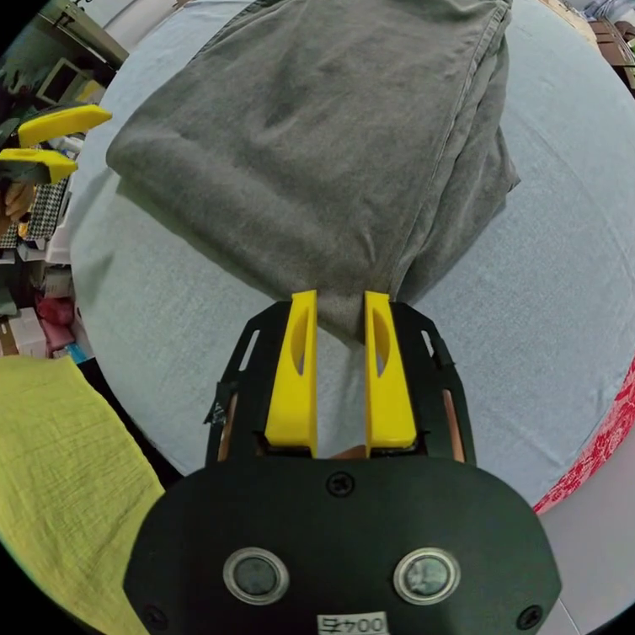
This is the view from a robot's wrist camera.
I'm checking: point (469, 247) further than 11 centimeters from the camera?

Yes.

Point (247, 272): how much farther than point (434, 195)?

Around 6.6 centimeters.

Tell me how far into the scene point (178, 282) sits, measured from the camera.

Around 27.9 centimeters.

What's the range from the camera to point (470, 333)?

Around 25.8 centimeters.

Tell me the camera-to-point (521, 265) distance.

Around 23.4 centimeters.

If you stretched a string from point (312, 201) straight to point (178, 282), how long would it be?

Around 20.1 centimeters.

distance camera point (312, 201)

Around 24.0 centimeters.

